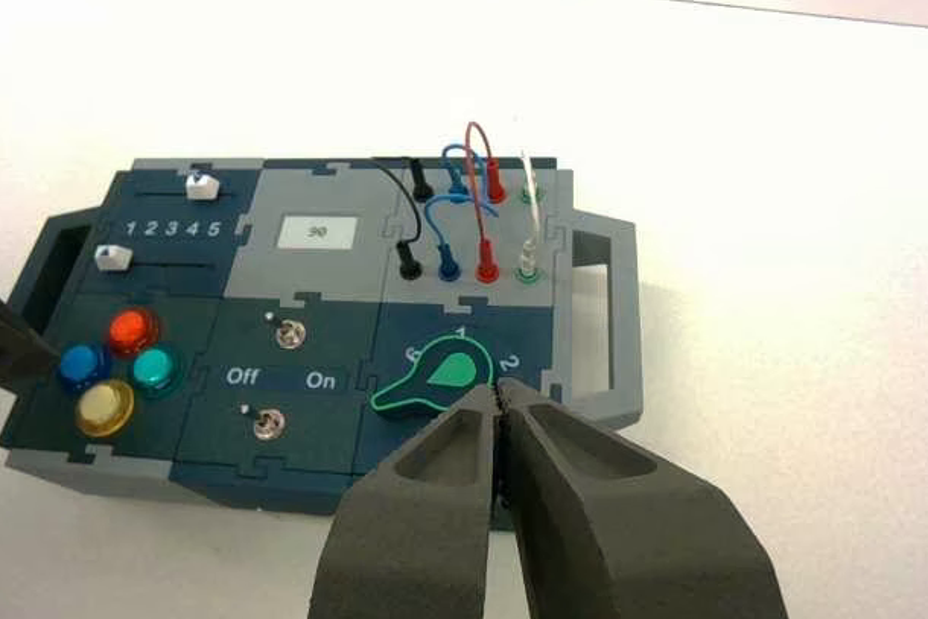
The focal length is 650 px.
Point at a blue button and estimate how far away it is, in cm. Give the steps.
Position in the image: (84, 361)
Edge pixels: (58, 368), (110, 368)
Span in pixels = 110 - 58 = 52 px
True span ~ 2.9 cm
Depth = focal length * true span / span in pixels = 650 * 2.9 / 52 = 36.2 cm
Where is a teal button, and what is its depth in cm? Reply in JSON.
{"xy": [155, 361], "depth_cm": 36.7}
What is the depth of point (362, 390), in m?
0.353
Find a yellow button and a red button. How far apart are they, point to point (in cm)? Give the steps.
Yellow button: at (105, 405), depth ~ 35.8 cm
Red button: at (133, 329), depth ~ 38.0 cm
Offset across the image ~ 4.1 cm
Depth offset = 38.0 - 35.8 = 2.2 cm
Distance = sqrt(offset across the image**2 + depth offset**2) = sqrt(4.1**2 + 2.2**2) = 4.7 cm
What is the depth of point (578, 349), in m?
0.442
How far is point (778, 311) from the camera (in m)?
0.439
